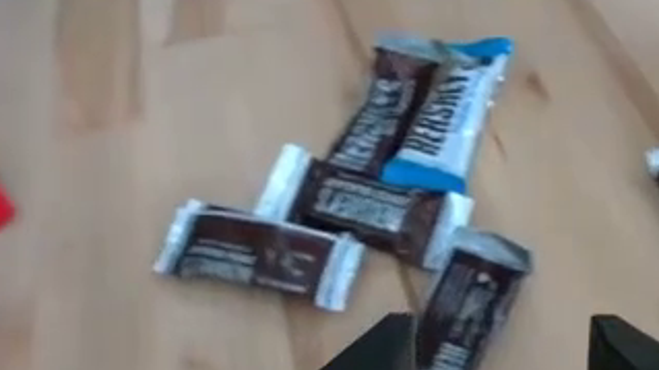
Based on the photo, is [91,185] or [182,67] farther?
[182,67]

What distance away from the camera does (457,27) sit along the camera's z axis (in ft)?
1.08

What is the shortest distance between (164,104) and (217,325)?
0.12 m

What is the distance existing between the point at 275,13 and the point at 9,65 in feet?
0.43

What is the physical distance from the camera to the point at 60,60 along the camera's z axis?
0.36 m

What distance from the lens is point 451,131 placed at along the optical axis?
268mm

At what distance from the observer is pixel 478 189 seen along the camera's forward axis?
263 millimetres

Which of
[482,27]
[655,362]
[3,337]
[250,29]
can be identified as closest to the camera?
[655,362]

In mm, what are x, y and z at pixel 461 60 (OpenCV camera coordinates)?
(57, -53, 289)

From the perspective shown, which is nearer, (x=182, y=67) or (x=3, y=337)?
(x=3, y=337)

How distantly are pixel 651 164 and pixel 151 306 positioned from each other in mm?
196

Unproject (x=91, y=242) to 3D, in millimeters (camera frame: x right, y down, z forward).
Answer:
(-90, 23, 281)

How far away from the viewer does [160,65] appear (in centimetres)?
34.6

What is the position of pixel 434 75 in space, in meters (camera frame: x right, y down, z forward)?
(0.046, -0.047, 0.290)

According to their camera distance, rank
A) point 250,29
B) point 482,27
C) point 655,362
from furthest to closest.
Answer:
point 250,29 → point 482,27 → point 655,362

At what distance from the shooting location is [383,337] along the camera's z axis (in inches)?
3.67

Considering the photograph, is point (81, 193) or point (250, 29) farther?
point (250, 29)

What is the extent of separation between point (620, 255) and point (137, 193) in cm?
19.4

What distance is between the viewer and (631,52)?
0.30m

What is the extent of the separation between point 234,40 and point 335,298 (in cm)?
16.4

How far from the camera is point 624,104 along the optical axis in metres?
0.28

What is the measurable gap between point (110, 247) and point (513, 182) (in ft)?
0.52

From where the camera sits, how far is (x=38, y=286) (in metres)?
0.27
